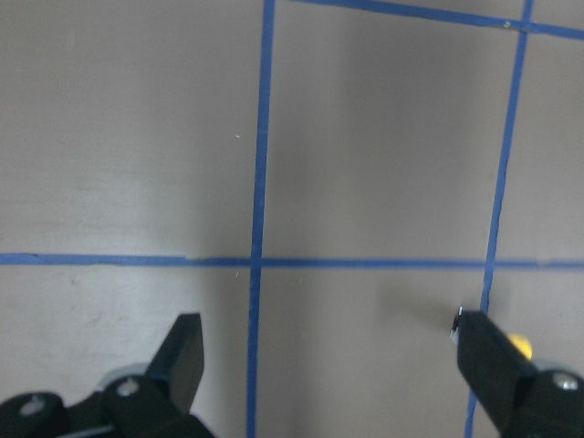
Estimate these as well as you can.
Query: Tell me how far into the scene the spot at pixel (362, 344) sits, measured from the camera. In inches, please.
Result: Maybe 16.9 inches.
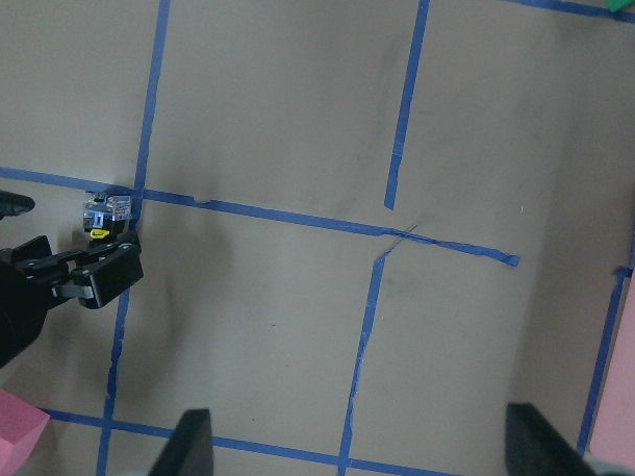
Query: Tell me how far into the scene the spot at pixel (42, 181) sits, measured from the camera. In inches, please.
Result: Maybe 18.6 inches.
